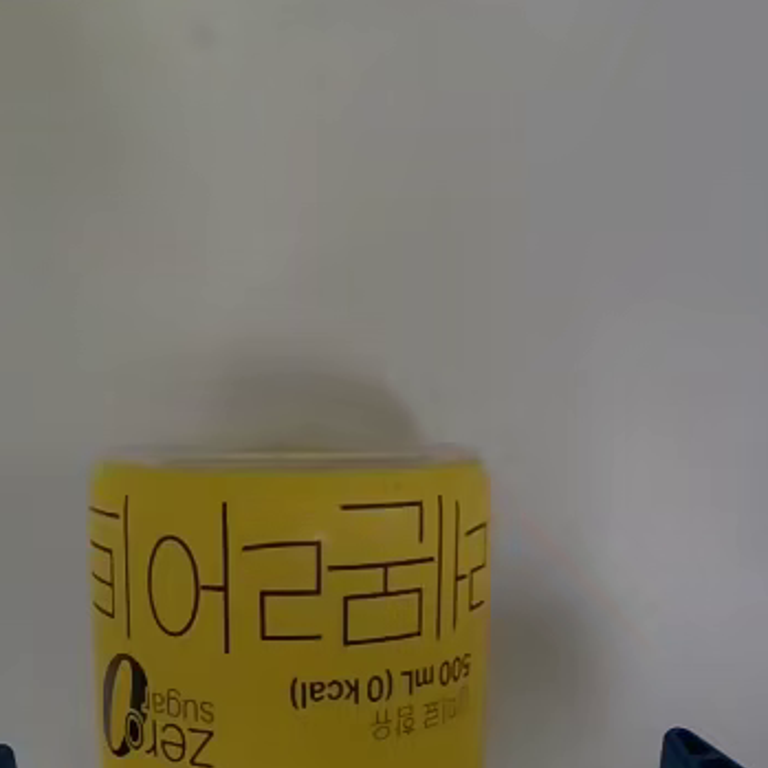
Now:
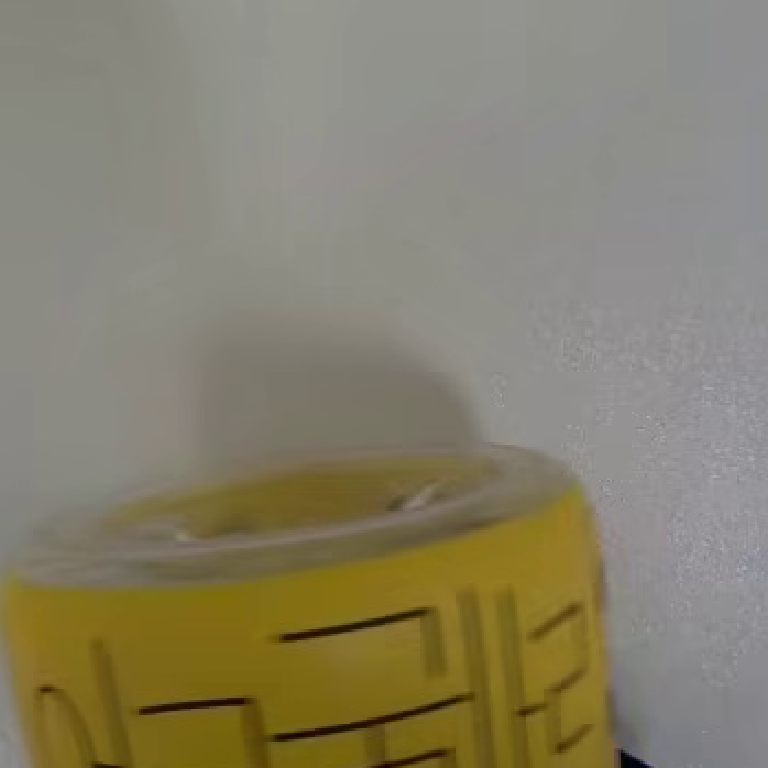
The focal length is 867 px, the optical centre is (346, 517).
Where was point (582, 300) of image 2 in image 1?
[389, 343]
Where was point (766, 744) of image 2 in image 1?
[522, 669]
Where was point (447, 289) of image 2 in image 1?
[295, 332]
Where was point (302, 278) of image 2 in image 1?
[193, 321]
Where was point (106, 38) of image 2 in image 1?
[60, 150]
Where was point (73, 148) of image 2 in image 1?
[32, 224]
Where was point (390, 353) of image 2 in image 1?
[254, 376]
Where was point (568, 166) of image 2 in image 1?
[380, 250]
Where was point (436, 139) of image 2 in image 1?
[289, 229]
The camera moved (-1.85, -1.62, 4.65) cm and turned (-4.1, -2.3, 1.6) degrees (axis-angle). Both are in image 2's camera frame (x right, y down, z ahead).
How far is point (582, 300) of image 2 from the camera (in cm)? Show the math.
Match in image 1: (389, 343)
Lens distortion: small
Without the rotation = (389, 343) rotated by (4.1, 2.3, -1.6) degrees = (419, 275)
Parallax in x = 419 - 582 = -163 px
Pixels from centre = 419 - 346 = 73 px
Depth = (focal length * move right - pixels from centre * move ahead) / parallax = (867 * (-1.85) - 73 * 4.65) / (-163) = (-1603.95 - 339.45) / (-163) = -1943.4 / (-163) = 11.9 cm
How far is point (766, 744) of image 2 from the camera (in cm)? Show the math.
Match in image 1: (522, 669)
Lens distortion: small
Without the rotation = (522, 669) rotated by (4.1, 2.3, -1.6) degrees = (560, 601)
Parallax in x = 560 - 766 = -206 px
Pixels from centre = 560 - 346 = 214 px
Depth = (focal length * move right - pixels from centre * move ahead) / parallax = (867 * (-1.85) - 214 * 4.65) / (-206) = (-1603.95 - 995.1) / (-206) = -2599.05 / (-206) = 12.6 cm
